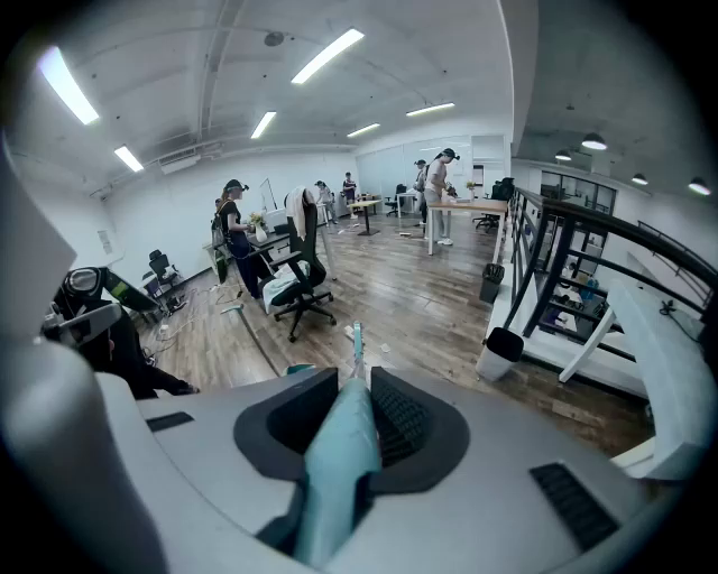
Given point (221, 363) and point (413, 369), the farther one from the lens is point (221, 363).
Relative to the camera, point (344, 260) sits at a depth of 275cm.
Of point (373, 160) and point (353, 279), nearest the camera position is point (353, 279).
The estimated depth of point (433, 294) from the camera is 167cm.
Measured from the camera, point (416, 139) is 398cm away.
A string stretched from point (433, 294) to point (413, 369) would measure 89cm.
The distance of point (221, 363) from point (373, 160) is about 689cm.
